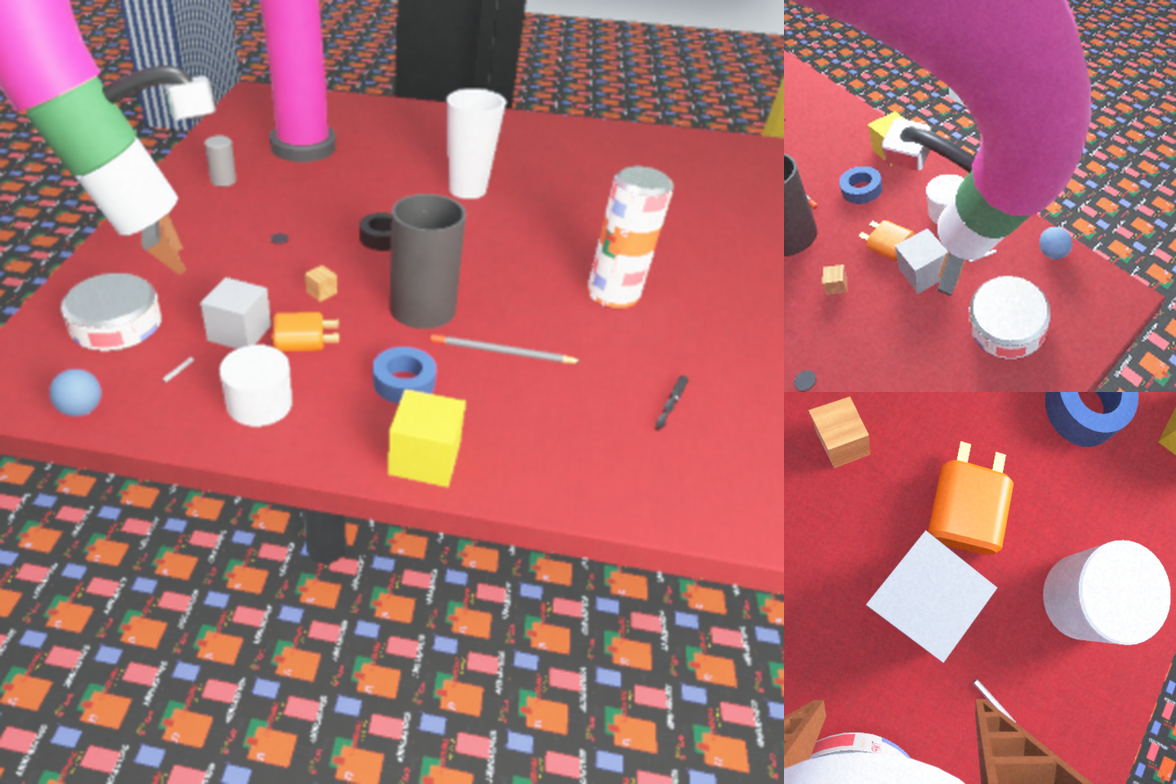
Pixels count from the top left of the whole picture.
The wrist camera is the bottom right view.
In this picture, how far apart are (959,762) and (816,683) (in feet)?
0.30

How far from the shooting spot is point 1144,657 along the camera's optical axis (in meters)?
0.24

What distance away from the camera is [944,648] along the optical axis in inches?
6.29

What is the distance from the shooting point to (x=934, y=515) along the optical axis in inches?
7.53

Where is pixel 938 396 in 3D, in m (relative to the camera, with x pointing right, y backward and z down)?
(-0.026, -0.216, -0.119)

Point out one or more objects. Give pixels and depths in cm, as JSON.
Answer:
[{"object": "block", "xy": [932, 596], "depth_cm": 16.0}, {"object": "cylinder", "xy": [1108, 593], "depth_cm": 18.7}, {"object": "charger", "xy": [972, 504], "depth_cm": 19.2}]

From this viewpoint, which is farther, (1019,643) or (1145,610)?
(1019,643)

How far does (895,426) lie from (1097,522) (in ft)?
0.47

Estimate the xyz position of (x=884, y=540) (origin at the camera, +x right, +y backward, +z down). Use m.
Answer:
(-0.056, -0.199, -0.027)

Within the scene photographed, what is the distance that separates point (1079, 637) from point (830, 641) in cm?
14.4

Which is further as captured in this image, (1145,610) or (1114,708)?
(1114,708)

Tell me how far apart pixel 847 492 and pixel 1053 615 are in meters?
0.14

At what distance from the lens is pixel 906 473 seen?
8.11 inches

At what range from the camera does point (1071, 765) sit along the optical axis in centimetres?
22.0

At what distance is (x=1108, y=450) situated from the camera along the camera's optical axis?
0.25m

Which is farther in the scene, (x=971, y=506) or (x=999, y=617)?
(x=999, y=617)

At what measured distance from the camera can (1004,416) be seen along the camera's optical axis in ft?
0.74

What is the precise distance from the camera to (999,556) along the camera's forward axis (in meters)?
0.22
